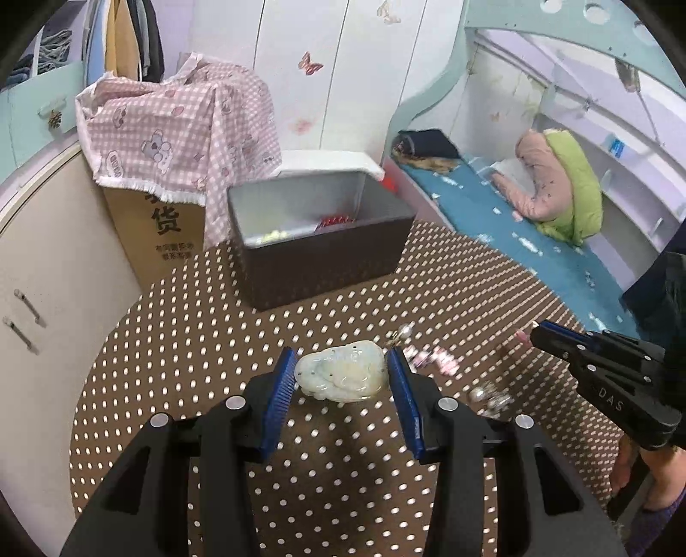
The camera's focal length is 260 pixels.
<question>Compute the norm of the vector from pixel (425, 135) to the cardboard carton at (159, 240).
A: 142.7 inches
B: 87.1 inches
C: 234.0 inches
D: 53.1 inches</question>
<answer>D</answer>
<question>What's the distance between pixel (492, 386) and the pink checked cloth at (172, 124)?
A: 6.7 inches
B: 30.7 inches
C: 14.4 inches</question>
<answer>B</answer>
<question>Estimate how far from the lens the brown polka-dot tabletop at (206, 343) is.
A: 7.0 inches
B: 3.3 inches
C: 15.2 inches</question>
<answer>A</answer>
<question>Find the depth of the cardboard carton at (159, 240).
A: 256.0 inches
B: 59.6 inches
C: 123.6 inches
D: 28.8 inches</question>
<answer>D</answer>
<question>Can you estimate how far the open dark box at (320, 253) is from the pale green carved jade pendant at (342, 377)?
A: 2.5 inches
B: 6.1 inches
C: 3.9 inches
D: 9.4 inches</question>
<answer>C</answer>
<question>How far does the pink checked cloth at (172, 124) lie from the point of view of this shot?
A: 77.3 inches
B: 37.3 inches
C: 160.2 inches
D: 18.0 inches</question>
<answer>D</answer>
